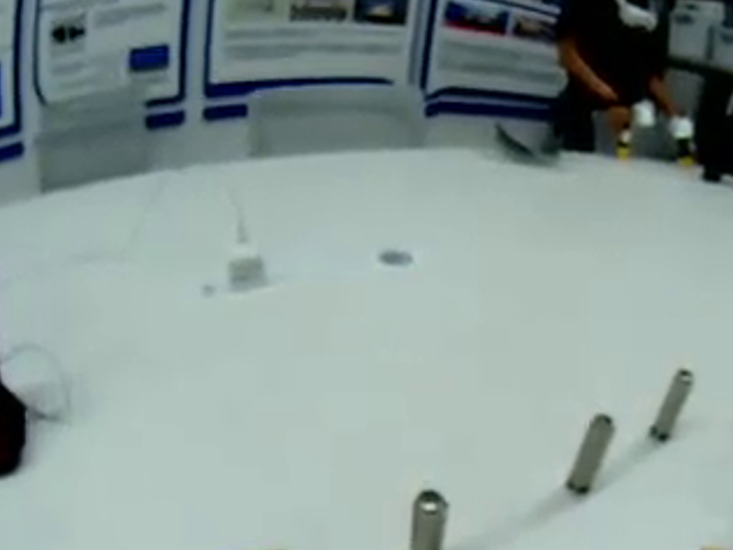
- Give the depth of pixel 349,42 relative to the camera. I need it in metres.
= 2.057
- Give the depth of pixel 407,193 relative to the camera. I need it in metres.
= 0.808
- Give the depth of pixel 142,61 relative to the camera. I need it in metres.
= 1.762
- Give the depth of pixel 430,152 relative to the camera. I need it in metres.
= 1.148
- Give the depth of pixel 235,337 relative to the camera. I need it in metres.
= 0.412
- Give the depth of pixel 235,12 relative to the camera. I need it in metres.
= 1.818
